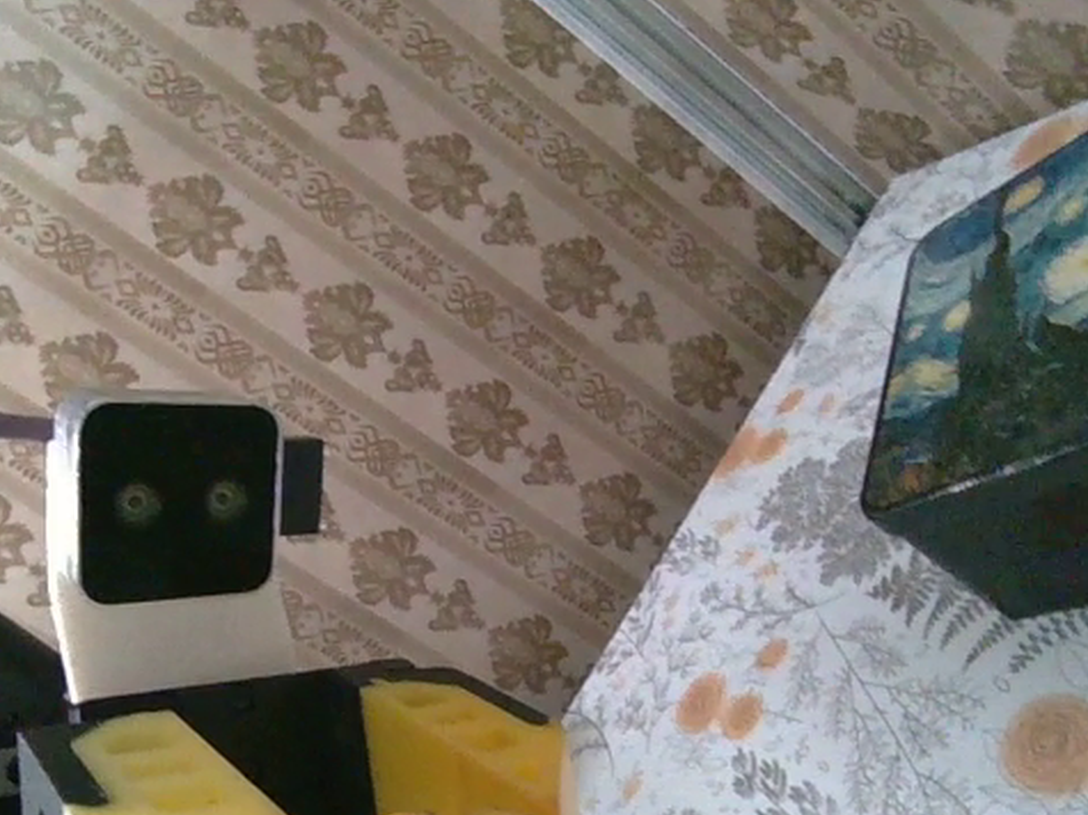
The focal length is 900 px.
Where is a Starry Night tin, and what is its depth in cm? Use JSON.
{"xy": [1029, 408], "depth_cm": 31.3}
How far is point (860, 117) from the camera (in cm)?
68.1
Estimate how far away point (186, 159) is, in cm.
66.2
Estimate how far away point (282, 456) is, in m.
0.195
